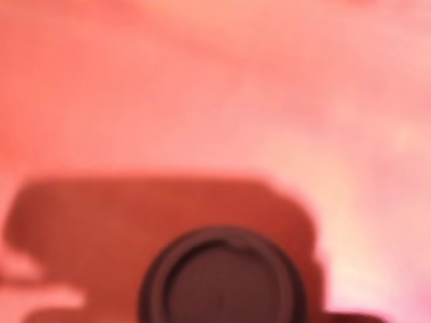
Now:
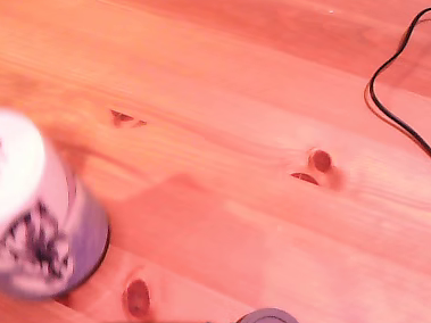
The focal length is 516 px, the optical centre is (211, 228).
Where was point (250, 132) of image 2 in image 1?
out of view
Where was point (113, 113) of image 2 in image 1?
out of view
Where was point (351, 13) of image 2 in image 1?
out of view
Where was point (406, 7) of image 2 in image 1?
out of view
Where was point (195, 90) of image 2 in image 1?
out of view
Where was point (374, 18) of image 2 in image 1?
out of view
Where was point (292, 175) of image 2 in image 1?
out of view
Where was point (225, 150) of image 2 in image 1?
out of view
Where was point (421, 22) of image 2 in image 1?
out of view
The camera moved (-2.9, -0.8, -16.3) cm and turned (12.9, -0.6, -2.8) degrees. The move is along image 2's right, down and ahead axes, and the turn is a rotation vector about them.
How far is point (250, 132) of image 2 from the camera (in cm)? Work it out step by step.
In image 1: out of view, so can't triangulate
Depth ≈ 36.3 cm
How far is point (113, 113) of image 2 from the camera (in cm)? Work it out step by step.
In image 1: out of view, so can't triangulate
Depth ≈ 38.1 cm
